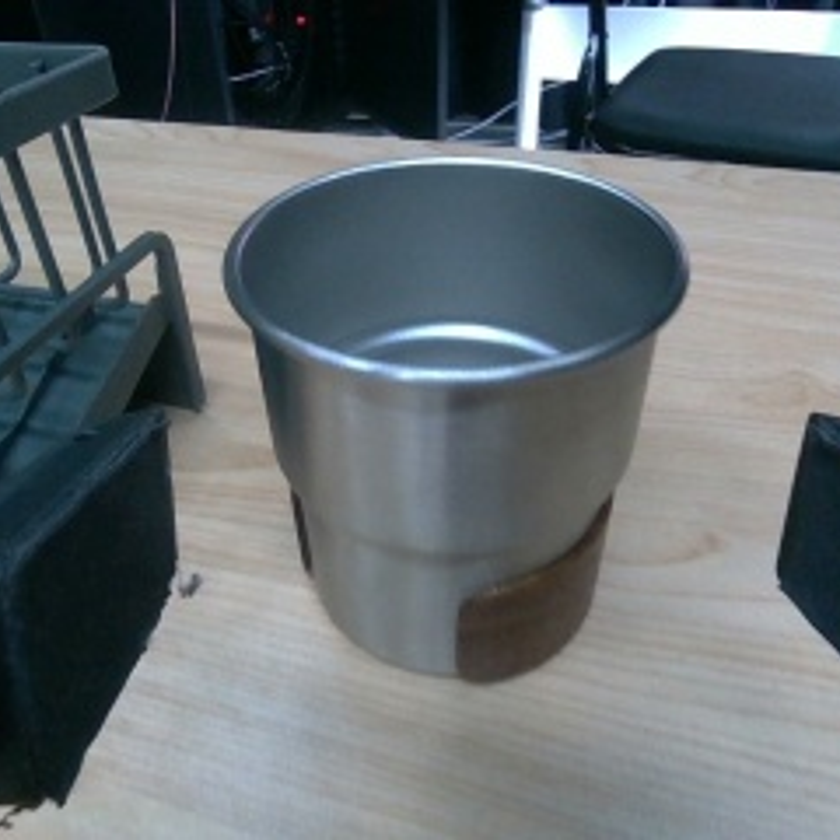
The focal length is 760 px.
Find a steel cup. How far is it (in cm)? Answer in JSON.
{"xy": [456, 411], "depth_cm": 10.6}
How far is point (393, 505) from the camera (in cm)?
12.4
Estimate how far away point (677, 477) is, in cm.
20.3
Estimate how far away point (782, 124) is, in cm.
85.2
